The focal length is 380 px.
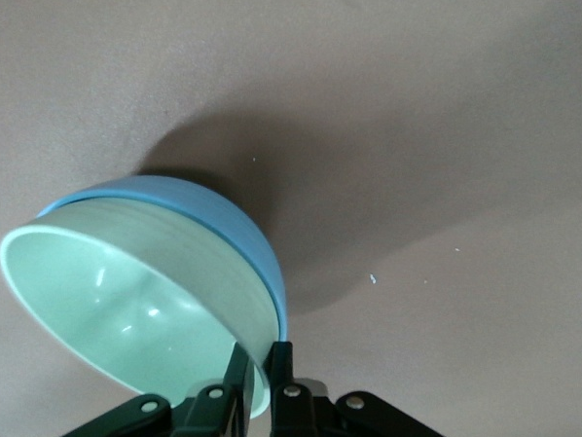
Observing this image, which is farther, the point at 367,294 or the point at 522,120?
the point at 367,294

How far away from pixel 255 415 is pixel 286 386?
4.8 centimetres

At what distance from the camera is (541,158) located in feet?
0.555

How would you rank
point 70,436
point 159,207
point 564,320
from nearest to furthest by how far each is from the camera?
point 70,436
point 159,207
point 564,320

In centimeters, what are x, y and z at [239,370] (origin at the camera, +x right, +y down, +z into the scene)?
(-1.8, 5.4, 13.3)

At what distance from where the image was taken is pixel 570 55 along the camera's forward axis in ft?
0.487

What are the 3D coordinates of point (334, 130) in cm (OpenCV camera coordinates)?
(2.0, -4.1, 17.8)

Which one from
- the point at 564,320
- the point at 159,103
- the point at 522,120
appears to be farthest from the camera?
the point at 564,320

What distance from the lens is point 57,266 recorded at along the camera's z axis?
0.573 ft

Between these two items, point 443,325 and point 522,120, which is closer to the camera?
point 522,120

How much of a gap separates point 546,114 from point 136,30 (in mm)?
183

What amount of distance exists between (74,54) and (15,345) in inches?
10.04

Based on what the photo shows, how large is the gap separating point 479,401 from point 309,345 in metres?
0.123

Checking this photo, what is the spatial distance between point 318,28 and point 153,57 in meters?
0.077

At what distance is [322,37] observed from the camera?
0.159m

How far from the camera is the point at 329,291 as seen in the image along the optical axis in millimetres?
229

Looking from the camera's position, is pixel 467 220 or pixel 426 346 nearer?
pixel 467 220

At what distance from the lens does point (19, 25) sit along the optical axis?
176mm

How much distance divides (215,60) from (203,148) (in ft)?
0.142

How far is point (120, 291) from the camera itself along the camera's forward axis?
19.9cm

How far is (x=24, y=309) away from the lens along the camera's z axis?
0.280 m

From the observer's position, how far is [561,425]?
252mm

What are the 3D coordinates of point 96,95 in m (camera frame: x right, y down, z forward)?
(-0.097, -0.061, 0.188)
